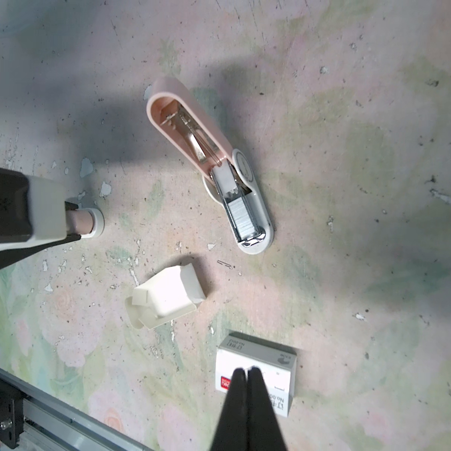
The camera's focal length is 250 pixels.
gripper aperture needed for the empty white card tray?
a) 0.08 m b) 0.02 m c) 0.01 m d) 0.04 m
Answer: d)
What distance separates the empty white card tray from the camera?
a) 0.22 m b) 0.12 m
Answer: a)
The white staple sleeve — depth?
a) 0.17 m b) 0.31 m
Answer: a)
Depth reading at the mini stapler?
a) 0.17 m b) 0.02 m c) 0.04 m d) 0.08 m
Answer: a)
